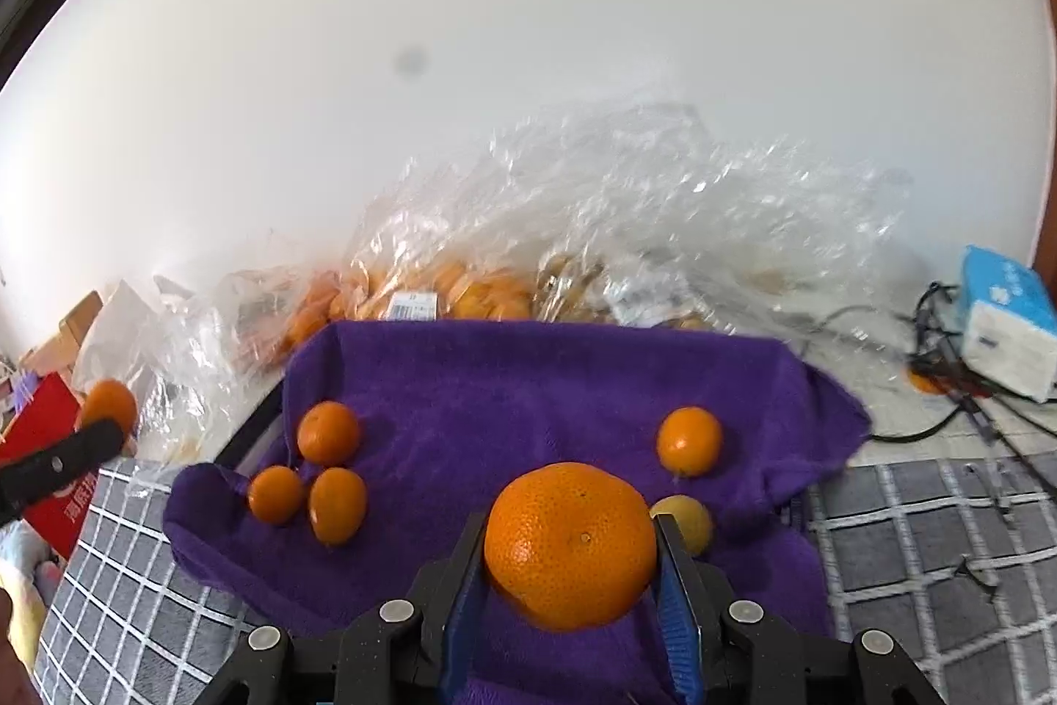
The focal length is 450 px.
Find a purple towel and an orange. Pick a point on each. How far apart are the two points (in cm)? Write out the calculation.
Purple towel: at (462, 405), depth ≈ 27.3 cm
Orange: at (568, 534), depth ≈ 9.3 cm
Difference across the image ≈ 7.2 cm
Depth difference = 27.3 − 9.3 = 18.0 cm
Total distance = √(difference across the image² + depth difference²) = √(7.2² + 18.0²) = 19.4 cm
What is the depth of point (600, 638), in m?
0.160
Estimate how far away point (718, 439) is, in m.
0.201
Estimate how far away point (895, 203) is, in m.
0.243
